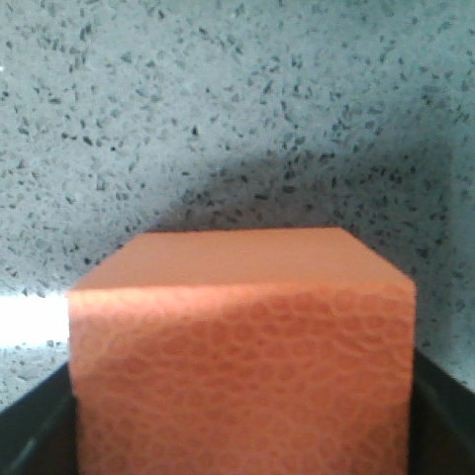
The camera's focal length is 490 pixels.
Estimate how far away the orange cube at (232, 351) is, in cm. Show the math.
Real size ≈ 5.8 cm
Edges: (71, 351), (412, 351)
Apparent size = 412 - 71 = 341 px
Distance from the camera = focal length · real size / apparent size = 490 · 5.8 / 341 = 8.3 cm
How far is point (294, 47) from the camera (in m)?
0.14
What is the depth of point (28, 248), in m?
0.14
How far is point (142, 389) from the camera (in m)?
0.08
